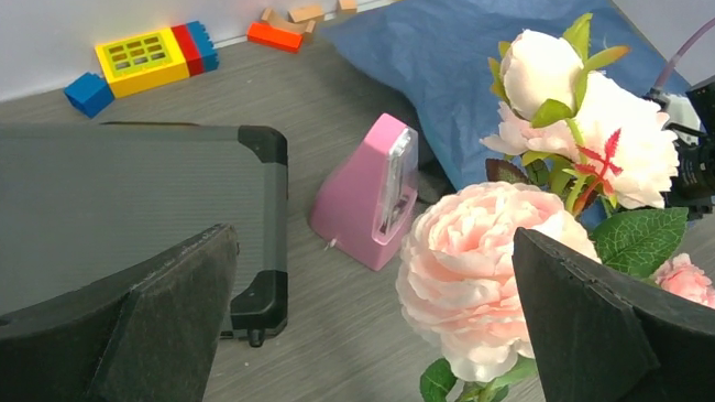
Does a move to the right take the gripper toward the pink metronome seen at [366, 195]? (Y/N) N.
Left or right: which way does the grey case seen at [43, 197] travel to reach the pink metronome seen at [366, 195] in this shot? Right.
